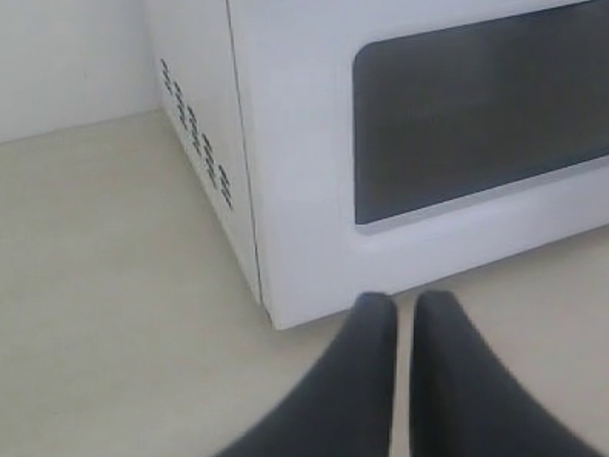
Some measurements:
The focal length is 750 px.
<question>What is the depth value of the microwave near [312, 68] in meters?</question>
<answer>0.354</answer>
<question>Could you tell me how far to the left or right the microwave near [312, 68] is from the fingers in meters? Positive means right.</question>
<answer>-0.050</answer>
